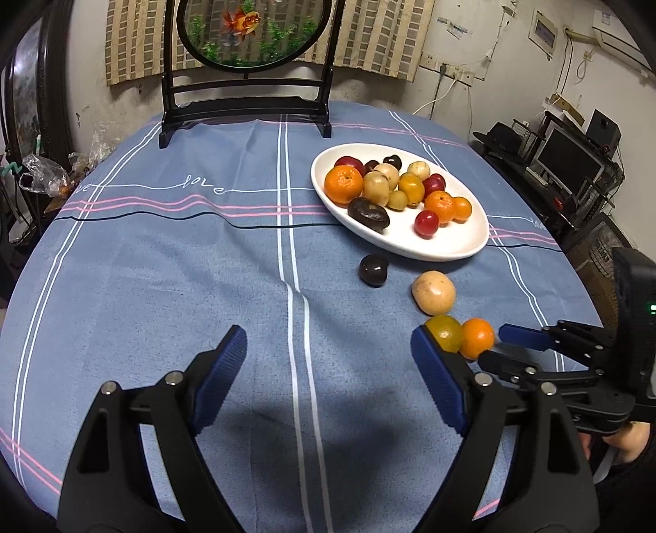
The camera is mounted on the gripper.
Give your best guess for how wide the dark purple fruit at column 372, row 271 is.
2.8 cm
Estimate how far from the lens the white plate at column 454, row 241 is.
30.3 cm
Report the depth value at the dark purple fruit at column 372, row 271.
23.6 cm
